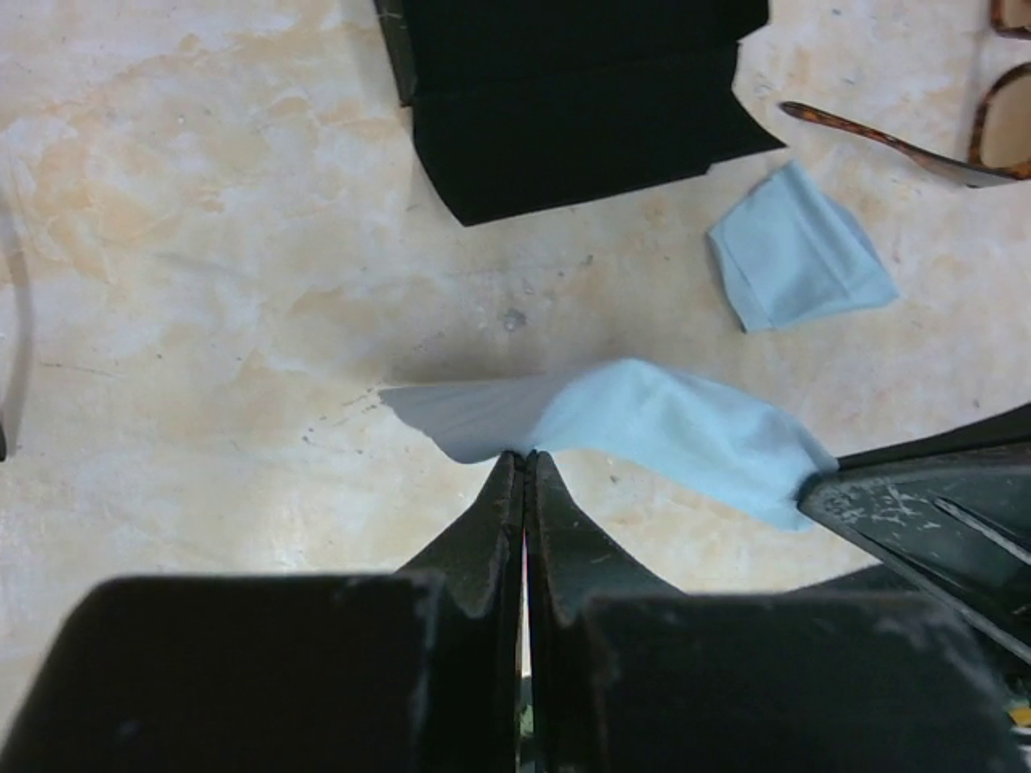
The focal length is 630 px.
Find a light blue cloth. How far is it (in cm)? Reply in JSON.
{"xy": [799, 261], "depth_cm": 31.5}
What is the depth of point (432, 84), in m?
0.235
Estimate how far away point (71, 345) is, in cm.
20.9
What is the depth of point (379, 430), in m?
0.252
